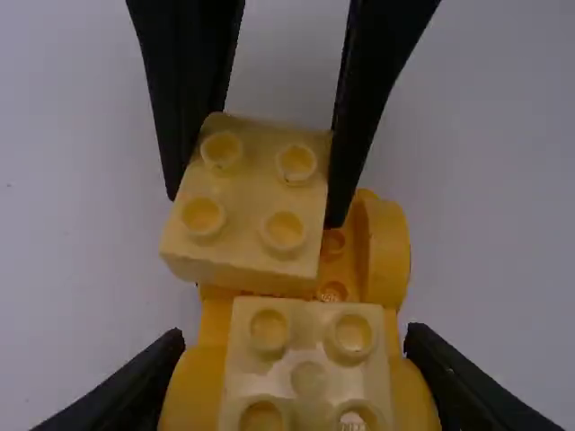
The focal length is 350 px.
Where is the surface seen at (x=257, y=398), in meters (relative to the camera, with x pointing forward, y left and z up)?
(0.064, 0.007, -0.033)

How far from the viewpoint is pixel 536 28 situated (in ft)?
0.754

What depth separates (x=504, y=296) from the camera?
0.398 feet

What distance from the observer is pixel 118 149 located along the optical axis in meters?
0.150

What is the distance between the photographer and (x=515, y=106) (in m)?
0.182

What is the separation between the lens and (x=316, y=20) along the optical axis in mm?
220

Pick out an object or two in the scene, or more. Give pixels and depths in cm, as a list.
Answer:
- pale yellow studded block (307, 380): 6.7 cm

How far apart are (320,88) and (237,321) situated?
0.143m

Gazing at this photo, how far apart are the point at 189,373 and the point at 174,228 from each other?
0.030m

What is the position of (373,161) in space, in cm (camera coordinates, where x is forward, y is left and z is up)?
(15.5, -3.4, 2.5)

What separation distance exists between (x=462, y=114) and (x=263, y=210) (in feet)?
0.468

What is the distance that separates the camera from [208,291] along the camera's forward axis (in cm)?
8.6

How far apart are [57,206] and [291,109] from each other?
0.108 metres

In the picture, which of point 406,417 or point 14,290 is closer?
point 406,417

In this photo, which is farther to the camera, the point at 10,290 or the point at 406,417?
the point at 10,290

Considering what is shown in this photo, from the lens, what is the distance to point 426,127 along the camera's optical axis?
0.554 feet

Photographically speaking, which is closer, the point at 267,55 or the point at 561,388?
the point at 561,388

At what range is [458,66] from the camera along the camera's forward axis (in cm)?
20.0
